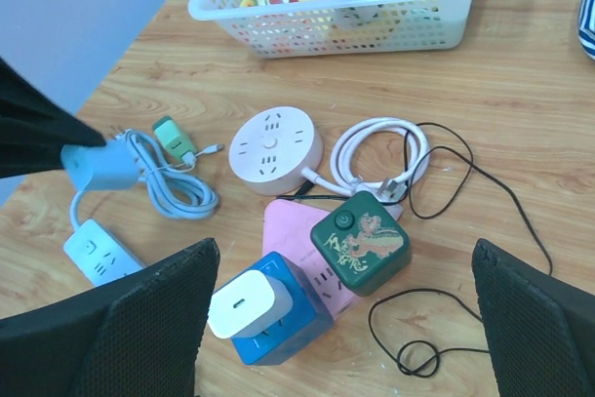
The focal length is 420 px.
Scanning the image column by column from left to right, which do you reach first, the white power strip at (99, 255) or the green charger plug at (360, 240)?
the white power strip
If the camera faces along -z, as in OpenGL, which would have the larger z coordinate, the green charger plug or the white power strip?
the green charger plug
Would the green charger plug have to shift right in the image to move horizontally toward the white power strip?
no
